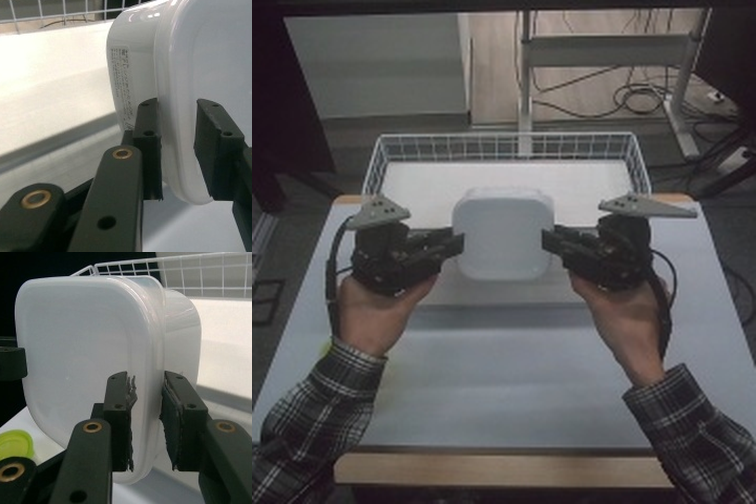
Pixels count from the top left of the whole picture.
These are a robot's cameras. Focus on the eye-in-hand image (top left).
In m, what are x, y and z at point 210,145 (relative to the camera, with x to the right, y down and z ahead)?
(0.031, 0.007, 0.082)

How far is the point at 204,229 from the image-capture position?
0.321m

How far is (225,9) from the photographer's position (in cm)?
11.1

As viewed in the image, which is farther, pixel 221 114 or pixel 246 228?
pixel 221 114

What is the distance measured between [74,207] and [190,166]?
71mm

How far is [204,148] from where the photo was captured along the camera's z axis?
3.44 inches

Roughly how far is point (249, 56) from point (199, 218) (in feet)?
0.878

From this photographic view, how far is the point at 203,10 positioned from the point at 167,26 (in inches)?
0.78

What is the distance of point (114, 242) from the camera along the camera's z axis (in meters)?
0.046

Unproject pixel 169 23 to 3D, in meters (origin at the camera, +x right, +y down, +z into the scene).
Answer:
(0.019, -0.045, 0.101)

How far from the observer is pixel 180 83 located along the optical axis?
105 millimetres

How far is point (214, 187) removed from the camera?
0.080m

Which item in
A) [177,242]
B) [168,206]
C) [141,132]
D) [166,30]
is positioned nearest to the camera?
[141,132]

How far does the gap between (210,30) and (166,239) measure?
283 mm

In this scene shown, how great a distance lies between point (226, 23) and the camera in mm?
115

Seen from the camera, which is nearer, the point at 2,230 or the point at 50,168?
the point at 2,230

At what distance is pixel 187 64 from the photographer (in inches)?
4.15
